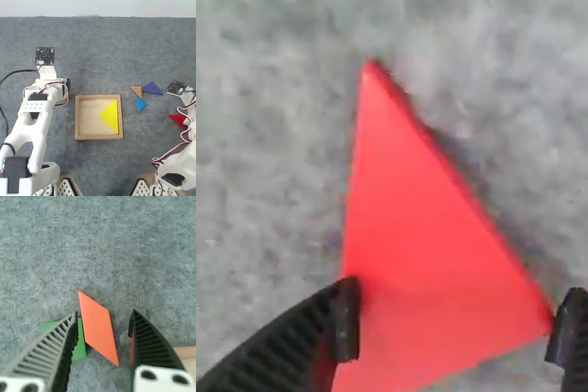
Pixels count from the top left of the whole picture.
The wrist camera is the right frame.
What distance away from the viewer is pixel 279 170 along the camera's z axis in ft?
0.40

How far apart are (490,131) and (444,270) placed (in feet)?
0.10

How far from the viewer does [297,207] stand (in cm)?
12.4

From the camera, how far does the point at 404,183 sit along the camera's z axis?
0.11 m

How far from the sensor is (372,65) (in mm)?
106

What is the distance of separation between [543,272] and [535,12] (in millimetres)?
59

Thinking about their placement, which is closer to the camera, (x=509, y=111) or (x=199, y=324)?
(x=509, y=111)

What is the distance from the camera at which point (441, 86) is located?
4.29 inches

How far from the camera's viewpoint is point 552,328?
115 millimetres

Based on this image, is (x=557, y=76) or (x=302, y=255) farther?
(x=302, y=255)

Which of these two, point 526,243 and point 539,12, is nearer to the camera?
point 539,12

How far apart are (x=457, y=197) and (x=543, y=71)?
0.03 meters

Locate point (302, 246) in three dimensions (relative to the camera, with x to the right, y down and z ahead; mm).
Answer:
(-22, 13, 128)

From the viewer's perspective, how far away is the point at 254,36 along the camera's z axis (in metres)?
0.11

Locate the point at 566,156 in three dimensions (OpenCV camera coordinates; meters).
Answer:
(0.038, -0.008, 0.113)

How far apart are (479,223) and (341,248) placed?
0.122 ft

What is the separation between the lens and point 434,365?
126mm

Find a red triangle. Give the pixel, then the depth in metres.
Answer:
(420, 240), 0.113 metres
